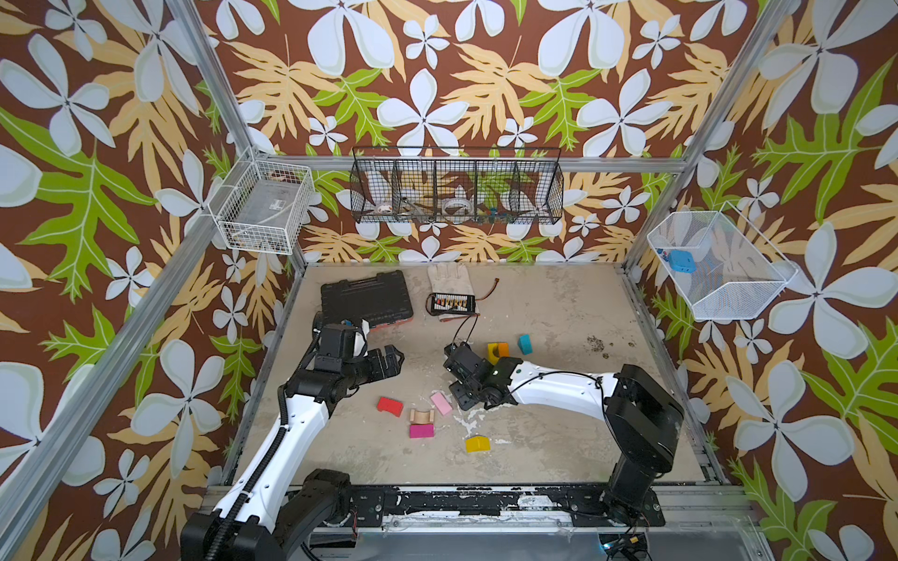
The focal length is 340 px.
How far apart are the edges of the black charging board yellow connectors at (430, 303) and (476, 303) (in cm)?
14.7
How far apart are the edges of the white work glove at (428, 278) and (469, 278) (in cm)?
14.3
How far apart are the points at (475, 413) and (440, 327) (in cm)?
28.5
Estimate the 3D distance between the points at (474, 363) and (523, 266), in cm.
65.6
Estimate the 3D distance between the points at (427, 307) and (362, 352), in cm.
42.8
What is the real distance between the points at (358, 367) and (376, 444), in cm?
27.8
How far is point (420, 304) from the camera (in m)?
1.11
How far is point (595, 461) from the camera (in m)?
0.83
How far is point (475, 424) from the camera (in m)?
0.88
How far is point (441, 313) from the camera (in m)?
1.06
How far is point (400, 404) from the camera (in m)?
0.89
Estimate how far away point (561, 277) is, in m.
1.20
